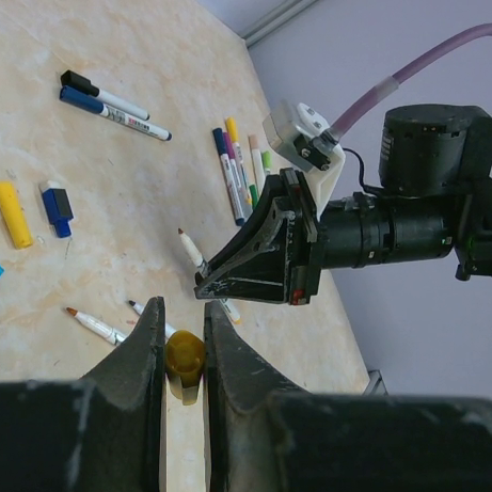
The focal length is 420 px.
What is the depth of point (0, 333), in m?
0.232
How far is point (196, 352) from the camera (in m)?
0.113
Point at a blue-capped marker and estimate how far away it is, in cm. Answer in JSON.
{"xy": [56, 200], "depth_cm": 28.2}
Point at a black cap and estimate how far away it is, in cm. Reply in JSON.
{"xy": [69, 79], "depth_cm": 33.9}
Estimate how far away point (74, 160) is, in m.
0.326
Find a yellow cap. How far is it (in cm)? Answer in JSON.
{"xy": [184, 354], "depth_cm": 11.2}
